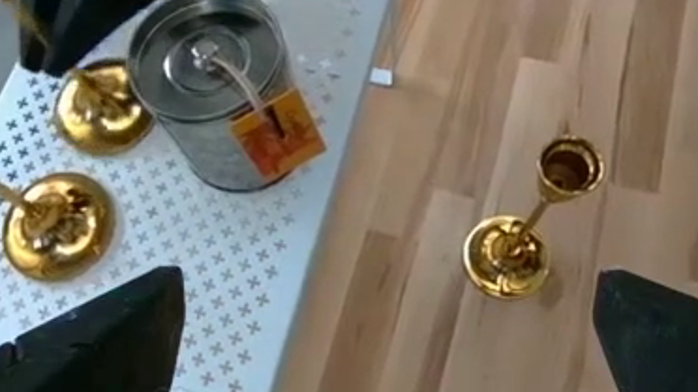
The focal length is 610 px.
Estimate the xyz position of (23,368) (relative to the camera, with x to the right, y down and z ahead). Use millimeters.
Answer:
(-38, 20, 69)

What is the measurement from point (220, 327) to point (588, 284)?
0.980 ft

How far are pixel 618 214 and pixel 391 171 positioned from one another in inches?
7.43

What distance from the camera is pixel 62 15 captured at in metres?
0.303

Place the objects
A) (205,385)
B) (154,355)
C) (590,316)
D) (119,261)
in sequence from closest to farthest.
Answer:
(154,355)
(205,385)
(119,261)
(590,316)

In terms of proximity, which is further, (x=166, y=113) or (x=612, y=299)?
(x=166, y=113)

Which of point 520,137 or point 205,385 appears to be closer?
point 205,385

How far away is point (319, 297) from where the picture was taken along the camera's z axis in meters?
0.490

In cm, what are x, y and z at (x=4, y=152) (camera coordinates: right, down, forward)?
(-21.7, -2.7, 37.7)

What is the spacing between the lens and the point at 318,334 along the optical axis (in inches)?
18.89

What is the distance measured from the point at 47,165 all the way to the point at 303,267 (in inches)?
6.88

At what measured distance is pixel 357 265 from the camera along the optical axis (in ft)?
1.632

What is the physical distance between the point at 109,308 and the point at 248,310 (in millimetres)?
250

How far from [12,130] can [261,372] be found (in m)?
0.225

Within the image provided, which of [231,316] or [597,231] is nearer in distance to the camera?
[231,316]

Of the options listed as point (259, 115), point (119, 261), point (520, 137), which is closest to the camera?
point (259, 115)

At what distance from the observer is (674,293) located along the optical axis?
0.095m

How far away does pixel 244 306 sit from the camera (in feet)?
1.096

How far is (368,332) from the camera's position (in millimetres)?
478

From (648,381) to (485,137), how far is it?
0.450 meters

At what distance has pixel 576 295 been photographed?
0.478 m

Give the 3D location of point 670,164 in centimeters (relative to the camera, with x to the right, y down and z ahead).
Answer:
(26.8, -2.6, 51.0)

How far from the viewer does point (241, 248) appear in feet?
1.134
